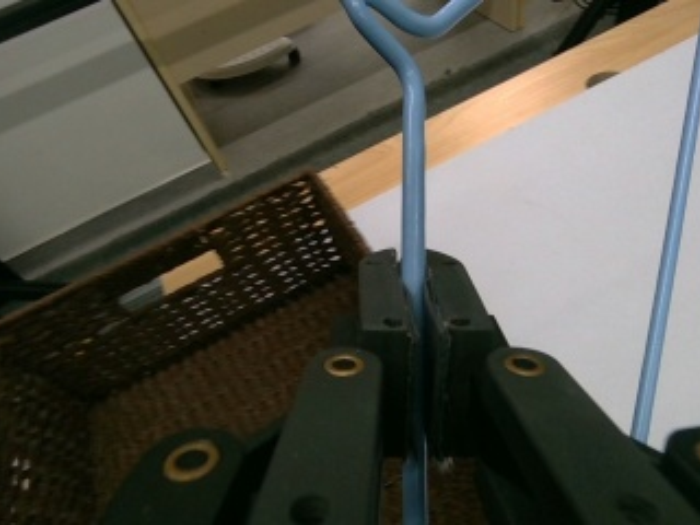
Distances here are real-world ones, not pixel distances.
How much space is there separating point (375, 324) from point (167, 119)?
1.38m

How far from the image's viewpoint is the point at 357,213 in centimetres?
47.3

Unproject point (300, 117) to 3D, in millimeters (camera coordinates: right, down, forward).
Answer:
(-161, -478, 1564)

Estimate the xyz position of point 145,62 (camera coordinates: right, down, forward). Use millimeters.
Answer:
(-509, -499, 1186)

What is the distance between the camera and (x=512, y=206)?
1.415 ft

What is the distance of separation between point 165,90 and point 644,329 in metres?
1.25

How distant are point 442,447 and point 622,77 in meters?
0.55

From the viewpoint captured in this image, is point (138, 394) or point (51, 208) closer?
point (138, 394)

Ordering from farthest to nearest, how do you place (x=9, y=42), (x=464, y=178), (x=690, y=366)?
(x=9, y=42), (x=464, y=178), (x=690, y=366)

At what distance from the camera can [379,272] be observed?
9.5 centimetres

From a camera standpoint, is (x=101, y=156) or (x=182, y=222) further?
(x=182, y=222)

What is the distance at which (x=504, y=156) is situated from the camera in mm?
472

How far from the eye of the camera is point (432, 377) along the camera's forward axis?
8.1cm

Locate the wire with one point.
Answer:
(412, 143)

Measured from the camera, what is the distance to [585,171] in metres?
0.44

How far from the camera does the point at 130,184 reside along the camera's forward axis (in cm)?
137.2

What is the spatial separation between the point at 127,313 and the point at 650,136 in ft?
1.60

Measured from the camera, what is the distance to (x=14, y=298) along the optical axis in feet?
3.72
